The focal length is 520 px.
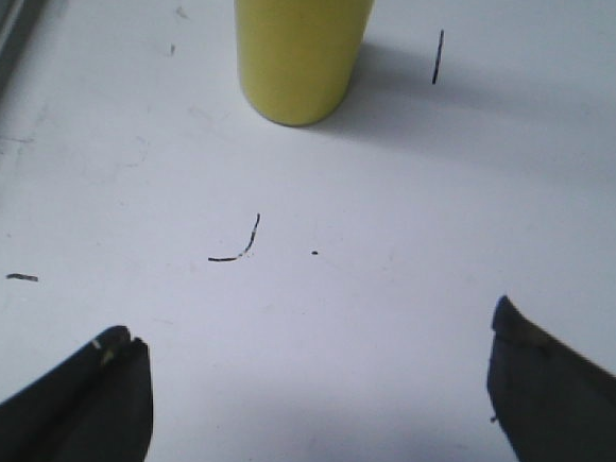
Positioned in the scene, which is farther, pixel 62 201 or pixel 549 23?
pixel 549 23

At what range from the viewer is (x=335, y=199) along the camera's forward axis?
294 millimetres

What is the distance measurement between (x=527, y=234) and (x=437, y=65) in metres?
0.116

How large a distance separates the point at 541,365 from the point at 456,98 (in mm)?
255

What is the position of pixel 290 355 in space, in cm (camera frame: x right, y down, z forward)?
(-0.9, 6.3, 26.9)

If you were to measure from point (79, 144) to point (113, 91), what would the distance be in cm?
3.6

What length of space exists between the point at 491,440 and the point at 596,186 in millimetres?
160

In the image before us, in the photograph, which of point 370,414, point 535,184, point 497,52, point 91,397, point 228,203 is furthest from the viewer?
point 497,52

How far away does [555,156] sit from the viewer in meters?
0.316

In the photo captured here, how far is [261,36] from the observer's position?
0.242 meters

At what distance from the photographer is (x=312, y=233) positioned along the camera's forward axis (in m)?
0.287

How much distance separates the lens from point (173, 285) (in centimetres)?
27.2

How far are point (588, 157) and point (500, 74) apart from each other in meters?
0.073

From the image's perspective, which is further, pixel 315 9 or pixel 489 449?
pixel 489 449

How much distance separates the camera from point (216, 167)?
29.1 cm

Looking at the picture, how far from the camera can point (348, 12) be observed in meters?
0.222

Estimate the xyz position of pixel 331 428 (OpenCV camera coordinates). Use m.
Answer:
(0.012, 0.097, 0.263)

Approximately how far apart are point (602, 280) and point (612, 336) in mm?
30

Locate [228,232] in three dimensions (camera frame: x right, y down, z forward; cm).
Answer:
(-4.3, 0.1, 28.2)

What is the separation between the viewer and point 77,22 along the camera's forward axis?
30.4 cm

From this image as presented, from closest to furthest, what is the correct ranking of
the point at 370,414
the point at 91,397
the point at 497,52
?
the point at 91,397 → the point at 370,414 → the point at 497,52

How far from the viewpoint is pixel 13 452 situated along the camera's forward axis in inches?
2.73

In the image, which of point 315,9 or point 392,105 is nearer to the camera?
point 315,9
